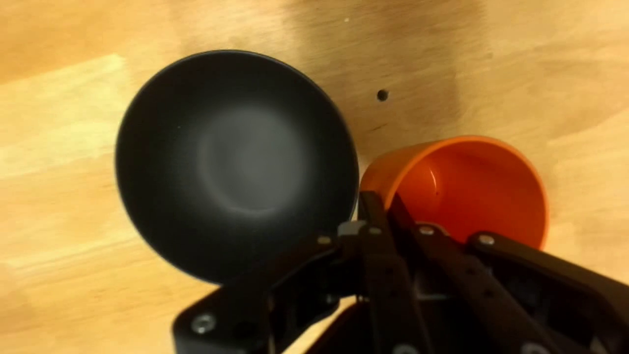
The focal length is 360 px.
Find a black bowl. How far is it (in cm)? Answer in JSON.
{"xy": [237, 165], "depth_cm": 31.8}
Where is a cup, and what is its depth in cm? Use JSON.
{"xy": [464, 180], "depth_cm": 21.6}
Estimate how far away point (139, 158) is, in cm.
27.1
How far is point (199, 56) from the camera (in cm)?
23.7
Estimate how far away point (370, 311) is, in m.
0.082
